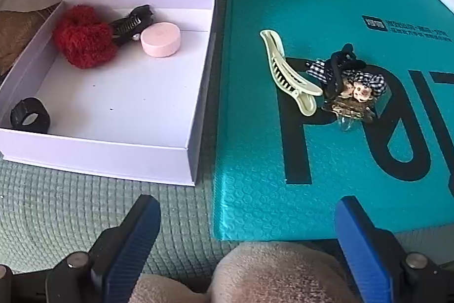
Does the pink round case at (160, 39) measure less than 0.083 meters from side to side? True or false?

True

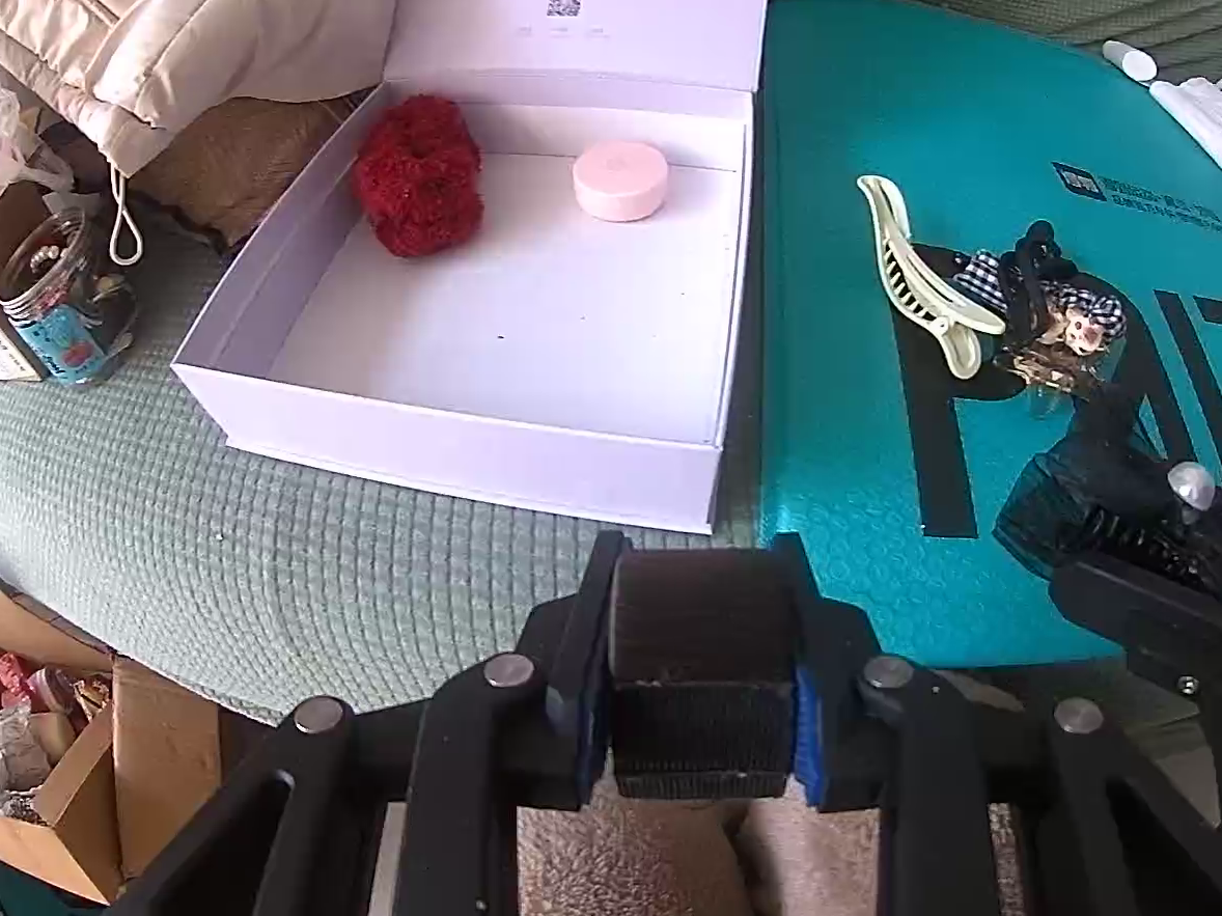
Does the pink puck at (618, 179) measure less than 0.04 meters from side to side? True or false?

False

